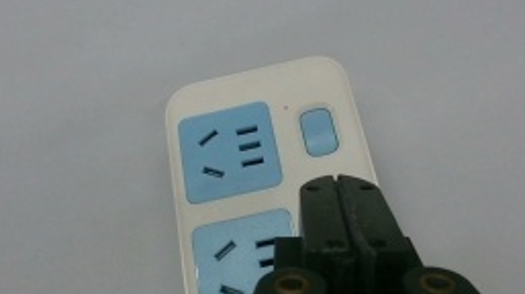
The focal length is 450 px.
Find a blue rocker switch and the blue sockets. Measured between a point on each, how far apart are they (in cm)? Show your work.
Blue rocker switch: pixel (319, 129), depth ~ 16.0 cm
Blue sockets: pixel (231, 152), depth ~ 16.0 cm
Offset in the image plane ~ 3.3 cm
Depth offset = 16.0 - 16.0 = 0.0 cm
Total distance = sqrt(offset in the image plane**2 + depth offset**2) = sqrt(3.3**2 + 0.0**2) = 3.3 cm
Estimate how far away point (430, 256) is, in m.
0.171
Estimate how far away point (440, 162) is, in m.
0.183
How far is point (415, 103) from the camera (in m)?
0.193
